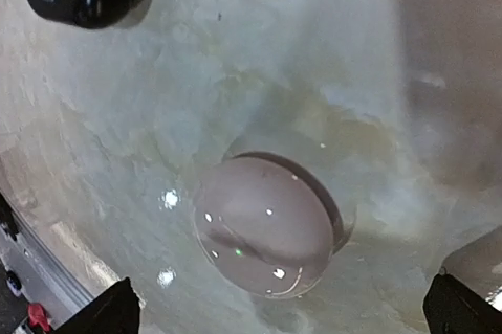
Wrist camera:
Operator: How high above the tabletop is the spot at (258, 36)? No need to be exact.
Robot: Approx. 0 cm.
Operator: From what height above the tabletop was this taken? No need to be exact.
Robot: Approx. 9 cm.
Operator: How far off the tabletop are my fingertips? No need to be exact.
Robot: Approx. 3 cm.
